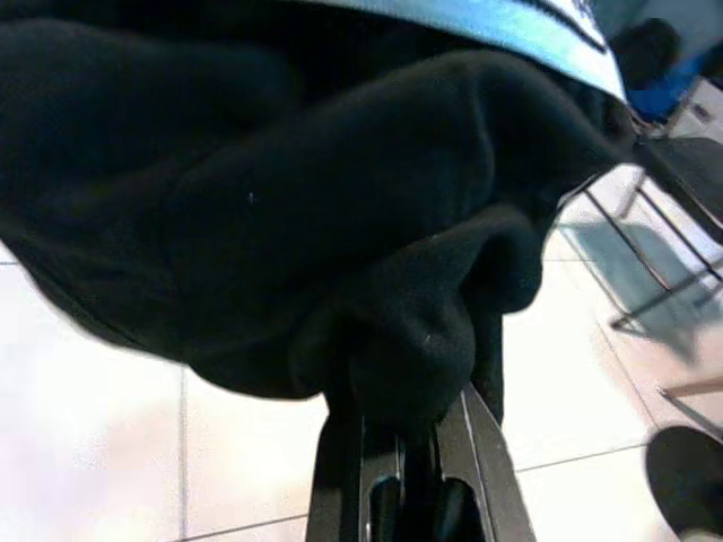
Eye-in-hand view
From the camera, how far is the spot at (390, 424) in m? Return JSON. -> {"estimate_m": 0.072}
What is the distance between the camera and the spot at (192, 160) in m? Return JSON. -> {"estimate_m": 0.080}
which one closer to camera, the spot at (428, 347) or the spot at (119, 282)? Return JSON. -> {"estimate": "spot at (428, 347)"}
the depth at the spot at (127, 220) in m? Return JSON. -> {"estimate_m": 0.081}
